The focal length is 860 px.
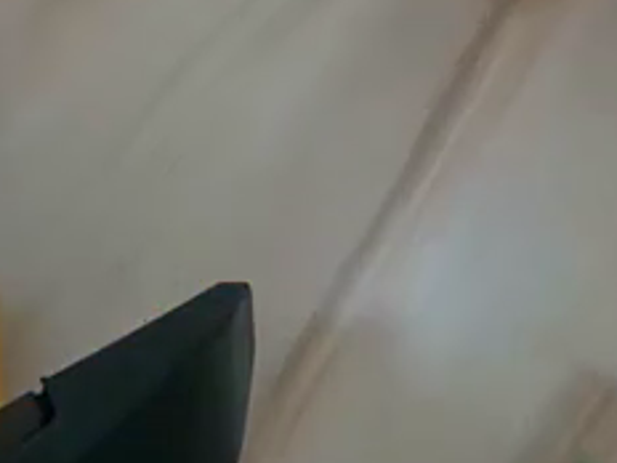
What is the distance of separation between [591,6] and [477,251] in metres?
0.07

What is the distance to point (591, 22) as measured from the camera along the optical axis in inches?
8.37

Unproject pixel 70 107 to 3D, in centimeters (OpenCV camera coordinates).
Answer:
(-5.2, -2.8, 19.7)

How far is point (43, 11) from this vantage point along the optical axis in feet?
0.65

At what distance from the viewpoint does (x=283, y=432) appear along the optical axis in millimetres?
195

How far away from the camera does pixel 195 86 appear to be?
20.1 cm

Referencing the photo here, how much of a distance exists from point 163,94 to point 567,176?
0.10 m

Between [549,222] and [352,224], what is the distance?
4.9 cm

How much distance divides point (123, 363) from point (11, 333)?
116 millimetres

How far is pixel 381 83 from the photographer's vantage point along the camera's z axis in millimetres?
205

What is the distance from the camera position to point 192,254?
0.20 m

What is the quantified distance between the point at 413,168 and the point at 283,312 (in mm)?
45

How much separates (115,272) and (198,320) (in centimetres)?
10.4

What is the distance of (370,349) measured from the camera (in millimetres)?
199

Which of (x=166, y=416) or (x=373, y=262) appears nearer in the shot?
(x=166, y=416)

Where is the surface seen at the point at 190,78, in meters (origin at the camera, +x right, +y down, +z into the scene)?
(-0.027, -0.035, 0.200)

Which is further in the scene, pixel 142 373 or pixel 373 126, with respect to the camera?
pixel 373 126

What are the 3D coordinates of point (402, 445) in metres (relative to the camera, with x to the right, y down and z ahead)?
(0.022, 0.048, 0.198)

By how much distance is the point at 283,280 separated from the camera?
0.20m

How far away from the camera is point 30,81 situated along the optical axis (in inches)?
7.74
